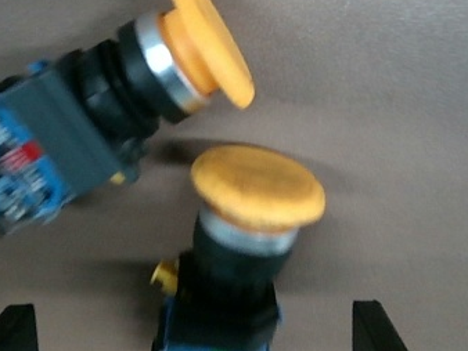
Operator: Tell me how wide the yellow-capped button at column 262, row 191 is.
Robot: 1.5 inches
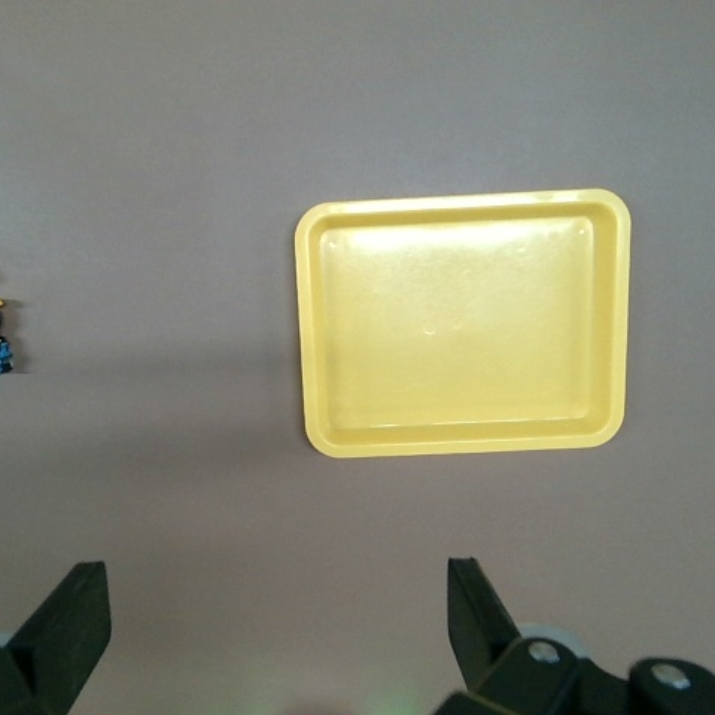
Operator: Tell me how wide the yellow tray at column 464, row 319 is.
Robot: 13.0 inches
